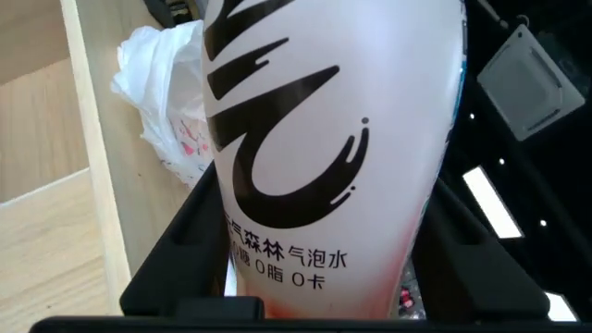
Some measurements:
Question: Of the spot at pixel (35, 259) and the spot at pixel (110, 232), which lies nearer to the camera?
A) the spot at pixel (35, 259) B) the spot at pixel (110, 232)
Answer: A)

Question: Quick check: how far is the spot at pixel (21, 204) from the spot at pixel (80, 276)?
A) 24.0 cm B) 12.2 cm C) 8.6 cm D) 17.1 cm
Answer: C)

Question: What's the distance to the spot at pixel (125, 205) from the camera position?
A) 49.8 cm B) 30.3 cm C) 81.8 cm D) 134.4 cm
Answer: B)

